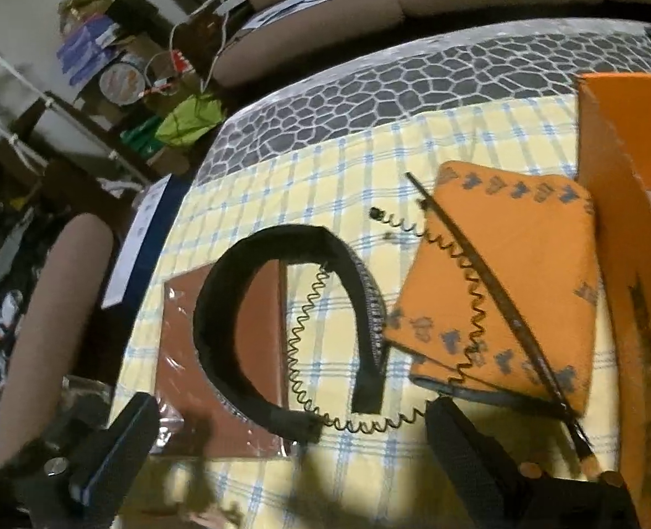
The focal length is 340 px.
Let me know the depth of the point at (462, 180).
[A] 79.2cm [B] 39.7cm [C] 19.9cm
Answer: C
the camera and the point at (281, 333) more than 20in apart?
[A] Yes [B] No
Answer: B
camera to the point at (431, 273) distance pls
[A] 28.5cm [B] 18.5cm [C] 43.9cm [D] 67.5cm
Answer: B
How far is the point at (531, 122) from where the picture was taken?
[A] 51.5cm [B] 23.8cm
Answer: B
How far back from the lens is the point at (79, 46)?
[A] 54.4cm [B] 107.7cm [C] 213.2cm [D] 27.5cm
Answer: B
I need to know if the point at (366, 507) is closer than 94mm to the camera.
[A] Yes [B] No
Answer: B
